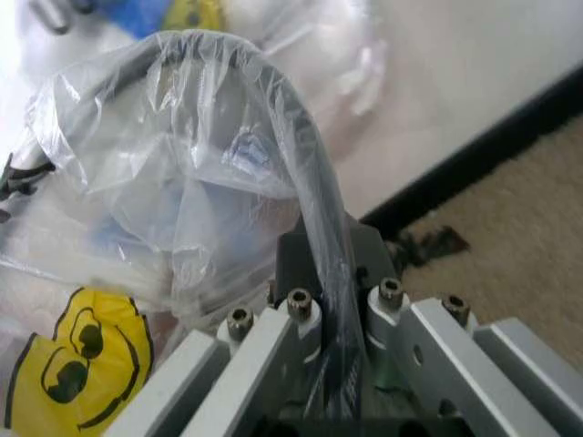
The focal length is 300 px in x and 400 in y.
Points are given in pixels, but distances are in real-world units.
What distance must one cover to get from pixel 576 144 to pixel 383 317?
422 mm

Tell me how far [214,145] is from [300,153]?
5.2cm

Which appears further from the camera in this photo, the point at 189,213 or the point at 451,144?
the point at 451,144

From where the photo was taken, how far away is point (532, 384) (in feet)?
0.210

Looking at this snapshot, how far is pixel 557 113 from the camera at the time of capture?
1.110 ft

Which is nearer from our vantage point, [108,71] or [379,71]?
[108,71]

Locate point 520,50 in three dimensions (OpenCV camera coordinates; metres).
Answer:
(0.247, -0.136, 0.310)

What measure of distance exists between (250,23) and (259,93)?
8.22 inches

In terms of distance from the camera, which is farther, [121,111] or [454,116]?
[454,116]

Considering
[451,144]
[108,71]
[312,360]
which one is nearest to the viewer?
[312,360]

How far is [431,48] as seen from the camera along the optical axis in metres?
0.325

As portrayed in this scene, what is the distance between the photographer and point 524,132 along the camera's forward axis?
0.360m

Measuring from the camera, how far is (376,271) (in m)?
0.103

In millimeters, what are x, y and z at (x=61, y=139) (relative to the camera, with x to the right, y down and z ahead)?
(-115, -31, 149)

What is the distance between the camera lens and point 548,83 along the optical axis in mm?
321

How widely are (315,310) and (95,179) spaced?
135mm

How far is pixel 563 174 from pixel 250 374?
0.441 metres

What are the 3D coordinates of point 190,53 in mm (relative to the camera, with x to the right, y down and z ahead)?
(-44, -57, 133)

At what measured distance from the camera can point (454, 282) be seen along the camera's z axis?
1.223ft

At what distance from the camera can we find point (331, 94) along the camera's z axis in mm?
286

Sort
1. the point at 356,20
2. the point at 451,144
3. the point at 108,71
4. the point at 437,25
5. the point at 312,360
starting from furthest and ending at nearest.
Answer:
1. the point at 451,144
2. the point at 437,25
3. the point at 356,20
4. the point at 108,71
5. the point at 312,360

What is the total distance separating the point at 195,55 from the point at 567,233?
392 mm

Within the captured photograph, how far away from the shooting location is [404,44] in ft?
1.080
